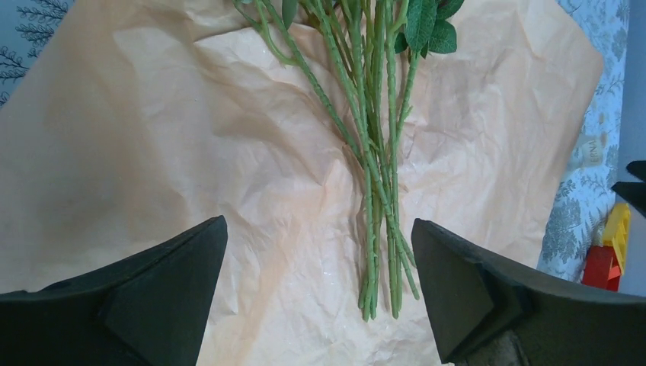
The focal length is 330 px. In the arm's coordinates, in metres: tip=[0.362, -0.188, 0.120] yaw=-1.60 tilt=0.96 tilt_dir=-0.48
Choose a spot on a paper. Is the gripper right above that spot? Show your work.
Paper: pixel (167, 133)
Where the gripper would land: (255, 210)
Gap right in the image: about -0.053 m
Gap up in the image: about 0.047 m
Image right, in the arm's axes = (cos(yaw), sin(yaw)) = (cos(-1.60), sin(-1.60)) = (-0.029, -1.000)
Image up, in the arm's axes = (-sin(yaw), cos(yaw)) = (1.000, -0.029)
Move = gap right * image right + gap up * image up = -0.053 * (-0.029, -1.000) + 0.047 * (1.000, -0.029) = (0.049, 0.052) m
Target = tip + move = (0.362, -0.188) + (0.049, 0.052) = (0.411, -0.136) m
Distance to move = sqrt(0.049^2 + 0.052^2) = 0.071 m
Lined up (within 0.02 m)? 0.071 >= 0.02, so no
